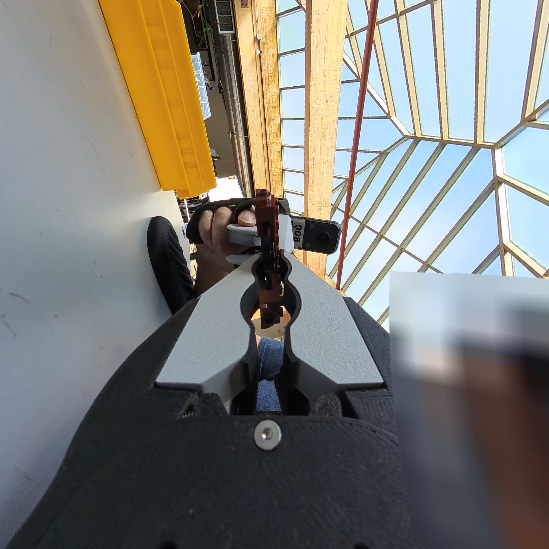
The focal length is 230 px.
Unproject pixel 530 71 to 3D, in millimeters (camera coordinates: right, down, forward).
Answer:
(3626, -2884, 3265)

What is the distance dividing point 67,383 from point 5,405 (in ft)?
0.091

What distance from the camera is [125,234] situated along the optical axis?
0.204 meters

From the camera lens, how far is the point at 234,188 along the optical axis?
3.931 meters

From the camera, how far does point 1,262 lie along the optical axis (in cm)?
8.2

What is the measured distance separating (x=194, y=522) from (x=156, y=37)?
506 millimetres

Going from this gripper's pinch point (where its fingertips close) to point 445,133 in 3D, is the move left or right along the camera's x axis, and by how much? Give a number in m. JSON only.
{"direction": "right", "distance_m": 3.605}

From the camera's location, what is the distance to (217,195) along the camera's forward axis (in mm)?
3706

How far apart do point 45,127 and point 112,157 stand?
0.103 m

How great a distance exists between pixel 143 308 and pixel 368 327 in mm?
194

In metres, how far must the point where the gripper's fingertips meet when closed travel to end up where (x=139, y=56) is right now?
0.409

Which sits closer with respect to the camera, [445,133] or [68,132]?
[68,132]

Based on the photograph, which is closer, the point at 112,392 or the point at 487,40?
the point at 112,392

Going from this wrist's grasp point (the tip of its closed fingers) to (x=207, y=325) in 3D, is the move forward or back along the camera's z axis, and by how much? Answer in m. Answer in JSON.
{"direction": "back", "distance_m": 0.070}

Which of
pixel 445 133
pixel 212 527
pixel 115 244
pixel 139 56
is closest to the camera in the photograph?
pixel 212 527

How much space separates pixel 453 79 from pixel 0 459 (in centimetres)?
633.8

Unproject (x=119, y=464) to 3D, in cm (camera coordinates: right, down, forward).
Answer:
(-3.1, 3.8, 4.6)

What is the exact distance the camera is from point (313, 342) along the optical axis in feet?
0.249

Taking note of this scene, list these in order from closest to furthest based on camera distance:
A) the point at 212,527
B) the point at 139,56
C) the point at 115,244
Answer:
1. the point at 212,527
2. the point at 115,244
3. the point at 139,56

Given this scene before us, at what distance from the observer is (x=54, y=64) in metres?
0.152

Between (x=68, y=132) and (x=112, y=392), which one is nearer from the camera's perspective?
(x=112, y=392)

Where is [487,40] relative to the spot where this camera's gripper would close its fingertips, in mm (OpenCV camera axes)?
(3226, -3532, 3333)

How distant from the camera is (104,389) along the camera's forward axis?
0.063 metres

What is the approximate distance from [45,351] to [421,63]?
6.755m

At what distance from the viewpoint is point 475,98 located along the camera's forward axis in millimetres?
4025

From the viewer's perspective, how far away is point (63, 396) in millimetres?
95

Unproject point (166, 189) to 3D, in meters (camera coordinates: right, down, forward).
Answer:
(-0.206, -0.164, 0.442)
